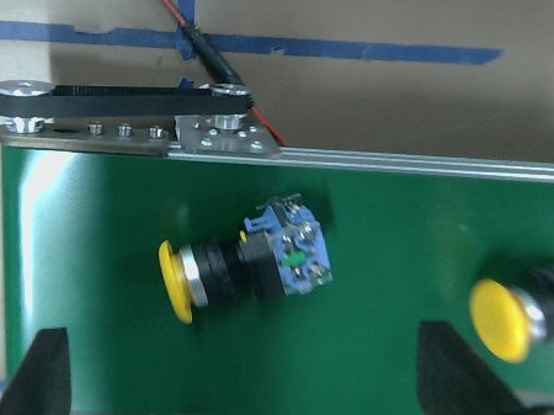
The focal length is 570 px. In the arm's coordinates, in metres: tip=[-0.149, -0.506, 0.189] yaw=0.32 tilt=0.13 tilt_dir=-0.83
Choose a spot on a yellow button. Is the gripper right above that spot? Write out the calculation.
Yellow button: pixel (501, 322)
Going straight down, the gripper lands at: (208, 196)
Error right in the picture: about 0.142 m
Error up in the picture: about -0.064 m
Picture right, in the arm's axes = (cos(yaw), sin(yaw)) = (cos(0.32), sin(0.32)) = (0.949, 0.315)
Picture up, in the arm's axes = (-sin(yaw), cos(yaw)) = (-0.315, 0.949)
Move = error right * picture right + error up * picture up = 0.142 * (0.949, 0.315) + (-0.064) * (-0.315, 0.949) = (0.155, -0.016) m
Target = tip + move = (-0.149, -0.506) + (0.155, -0.016) = (0.006, -0.522) m
Distance to move = sqrt(0.155^2 + (-0.016)^2) = 0.156 m
Lined up (within 0.02 m)? 0.156 >= 0.02, so no
